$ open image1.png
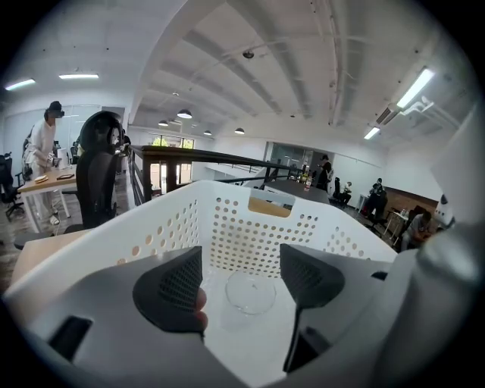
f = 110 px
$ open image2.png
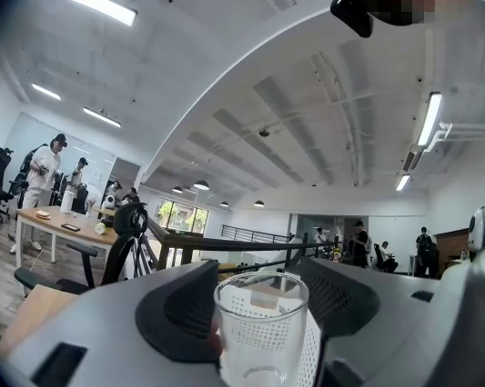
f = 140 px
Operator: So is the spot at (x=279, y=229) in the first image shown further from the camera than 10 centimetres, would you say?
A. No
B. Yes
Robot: B.
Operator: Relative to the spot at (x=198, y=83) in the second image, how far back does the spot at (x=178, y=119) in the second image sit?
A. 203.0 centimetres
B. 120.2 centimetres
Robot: B.
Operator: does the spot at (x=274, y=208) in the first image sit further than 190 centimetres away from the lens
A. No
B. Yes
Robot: A.
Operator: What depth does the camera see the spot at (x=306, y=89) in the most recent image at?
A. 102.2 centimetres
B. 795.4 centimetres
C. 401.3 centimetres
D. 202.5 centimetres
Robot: D.
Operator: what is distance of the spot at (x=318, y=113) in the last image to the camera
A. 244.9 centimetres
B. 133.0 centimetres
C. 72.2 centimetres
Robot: A.
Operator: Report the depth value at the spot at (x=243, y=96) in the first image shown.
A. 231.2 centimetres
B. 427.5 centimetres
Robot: B.
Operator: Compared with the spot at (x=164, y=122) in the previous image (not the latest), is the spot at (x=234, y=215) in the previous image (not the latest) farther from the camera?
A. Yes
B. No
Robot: B.
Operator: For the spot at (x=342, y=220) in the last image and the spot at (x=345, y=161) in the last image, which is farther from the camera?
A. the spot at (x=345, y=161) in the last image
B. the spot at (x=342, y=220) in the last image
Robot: B.
